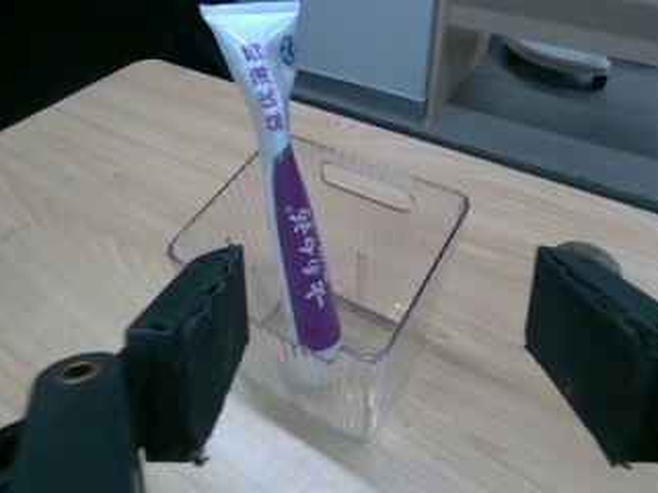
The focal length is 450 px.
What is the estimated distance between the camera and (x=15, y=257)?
34.9 centimetres

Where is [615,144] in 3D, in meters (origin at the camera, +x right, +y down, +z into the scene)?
(0.920, -0.327, 1.379)

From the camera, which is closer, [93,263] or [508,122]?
[93,263]

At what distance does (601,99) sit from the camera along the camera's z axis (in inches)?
61.29

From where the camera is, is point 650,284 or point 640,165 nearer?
point 650,284

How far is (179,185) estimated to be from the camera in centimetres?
39.8

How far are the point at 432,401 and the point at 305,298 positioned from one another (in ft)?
0.322

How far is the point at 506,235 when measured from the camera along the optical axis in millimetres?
338

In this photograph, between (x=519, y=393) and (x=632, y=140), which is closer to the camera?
(x=519, y=393)

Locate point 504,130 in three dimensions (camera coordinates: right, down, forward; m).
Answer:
(0.588, -0.388, 1.459)

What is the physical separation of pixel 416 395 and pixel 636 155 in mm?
1460

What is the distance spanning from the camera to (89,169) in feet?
1.379

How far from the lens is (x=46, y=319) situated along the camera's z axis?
30.9cm

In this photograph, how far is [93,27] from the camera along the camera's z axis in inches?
56.70

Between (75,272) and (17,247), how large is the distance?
62 mm

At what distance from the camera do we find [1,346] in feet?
0.975

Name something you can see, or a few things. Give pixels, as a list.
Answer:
- clear box (424, 255)

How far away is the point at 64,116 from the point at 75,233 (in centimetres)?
19.3
